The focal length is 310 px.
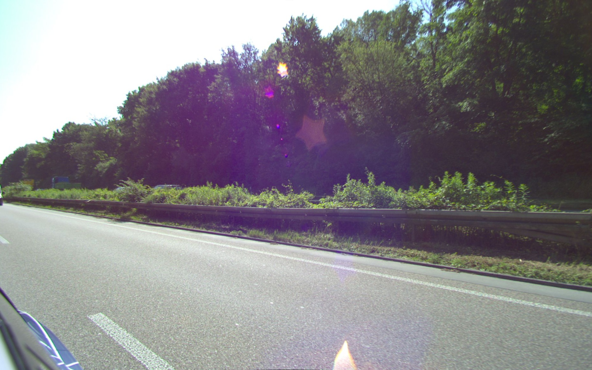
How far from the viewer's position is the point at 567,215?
510 centimetres

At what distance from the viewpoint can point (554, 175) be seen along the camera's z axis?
1837 cm

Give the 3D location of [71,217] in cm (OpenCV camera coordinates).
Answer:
(-1240, 184, 1732)

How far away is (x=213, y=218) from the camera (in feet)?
40.3

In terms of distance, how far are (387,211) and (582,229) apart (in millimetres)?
3221

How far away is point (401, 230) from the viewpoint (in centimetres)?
720

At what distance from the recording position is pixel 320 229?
8.31m

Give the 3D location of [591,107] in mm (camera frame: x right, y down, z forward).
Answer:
(15057, -3749, 15440)

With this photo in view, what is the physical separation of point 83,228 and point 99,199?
8624 mm

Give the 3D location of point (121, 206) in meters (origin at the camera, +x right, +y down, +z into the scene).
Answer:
(-9.19, 1.20, 16.63)

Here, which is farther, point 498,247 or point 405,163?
point 405,163

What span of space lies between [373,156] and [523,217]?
19.7m

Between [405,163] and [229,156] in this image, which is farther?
[229,156]

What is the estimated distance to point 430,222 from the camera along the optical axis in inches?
251

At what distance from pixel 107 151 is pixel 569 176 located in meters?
88.9

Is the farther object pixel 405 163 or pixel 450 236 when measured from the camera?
pixel 405 163

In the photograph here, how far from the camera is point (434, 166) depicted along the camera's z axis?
22463 mm

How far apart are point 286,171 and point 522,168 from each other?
19.0 m

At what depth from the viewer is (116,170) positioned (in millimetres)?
63392

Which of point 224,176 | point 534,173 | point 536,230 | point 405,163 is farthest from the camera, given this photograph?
point 224,176

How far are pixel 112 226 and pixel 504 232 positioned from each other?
13.3 m

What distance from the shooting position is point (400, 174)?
2388 cm

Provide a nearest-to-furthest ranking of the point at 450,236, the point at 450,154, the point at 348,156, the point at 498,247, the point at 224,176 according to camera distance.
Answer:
the point at 498,247 → the point at 450,236 → the point at 450,154 → the point at 348,156 → the point at 224,176
